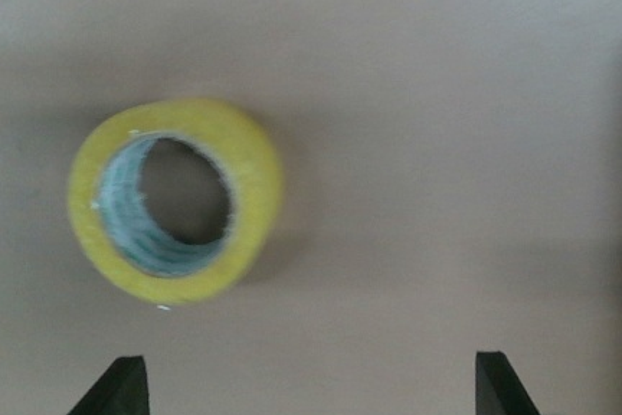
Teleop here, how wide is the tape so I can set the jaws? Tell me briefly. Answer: Around 11.0 cm across.
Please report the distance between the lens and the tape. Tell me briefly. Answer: Its depth is about 30.2 cm.
